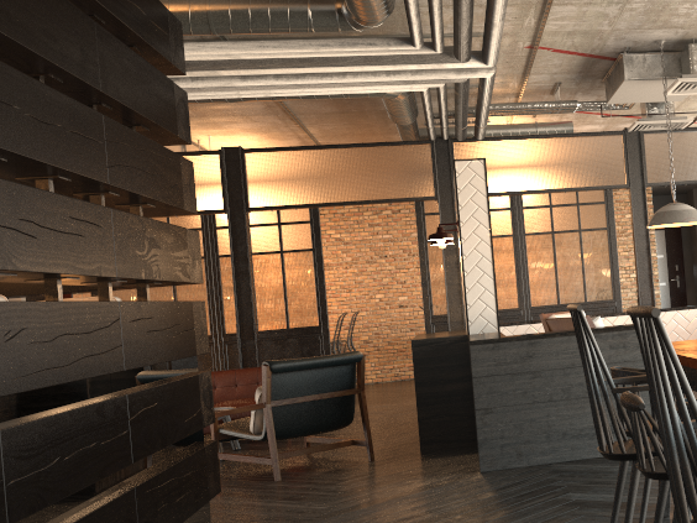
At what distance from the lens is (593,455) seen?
6.43 m

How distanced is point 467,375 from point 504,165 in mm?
3620

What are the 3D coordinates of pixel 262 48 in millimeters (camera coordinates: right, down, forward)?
(-485, -1313, 6966)

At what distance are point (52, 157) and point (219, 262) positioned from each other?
25.6 feet

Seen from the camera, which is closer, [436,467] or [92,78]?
[92,78]

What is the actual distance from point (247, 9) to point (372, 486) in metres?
2.90

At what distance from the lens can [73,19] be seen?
4622 millimetres

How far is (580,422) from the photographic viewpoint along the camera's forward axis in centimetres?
645

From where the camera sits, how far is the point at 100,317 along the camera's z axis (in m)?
4.59

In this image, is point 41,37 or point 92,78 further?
point 92,78

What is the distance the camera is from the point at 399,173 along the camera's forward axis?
35.6ft

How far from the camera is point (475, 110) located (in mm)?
10181

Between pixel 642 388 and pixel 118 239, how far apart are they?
2375 millimetres

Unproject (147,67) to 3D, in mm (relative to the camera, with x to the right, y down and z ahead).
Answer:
(-899, -931, 5611)

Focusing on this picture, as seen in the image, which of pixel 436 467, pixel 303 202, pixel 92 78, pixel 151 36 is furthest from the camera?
pixel 303 202

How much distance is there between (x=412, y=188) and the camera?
10.8m

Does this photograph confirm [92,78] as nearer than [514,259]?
Yes

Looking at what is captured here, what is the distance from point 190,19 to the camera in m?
6.58

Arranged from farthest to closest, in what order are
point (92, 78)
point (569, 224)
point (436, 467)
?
point (569, 224)
point (436, 467)
point (92, 78)

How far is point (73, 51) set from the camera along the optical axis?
458 cm

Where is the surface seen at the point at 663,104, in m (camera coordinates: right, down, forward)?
(3.02, -1.60, 10.01)

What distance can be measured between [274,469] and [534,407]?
1.83 m

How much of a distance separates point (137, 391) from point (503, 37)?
4.43m
